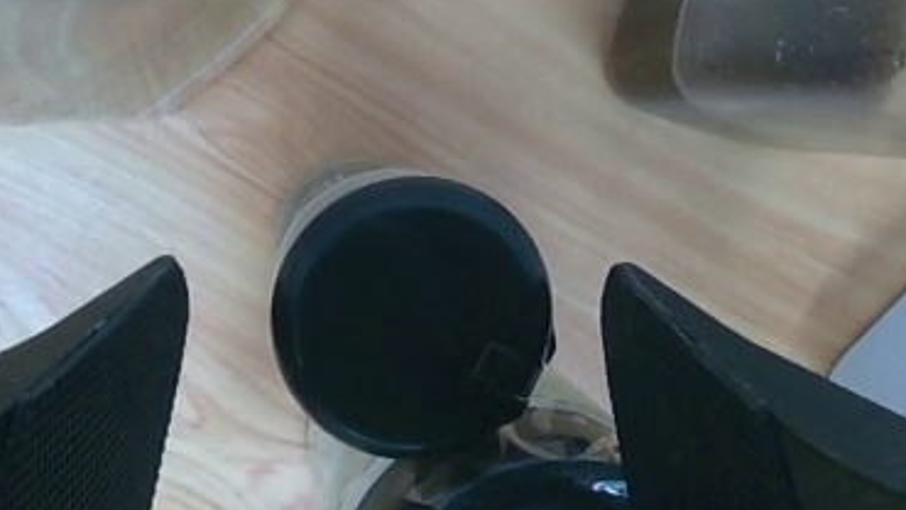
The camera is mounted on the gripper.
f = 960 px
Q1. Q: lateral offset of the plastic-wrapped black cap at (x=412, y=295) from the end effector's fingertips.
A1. Right by 0.3 cm.

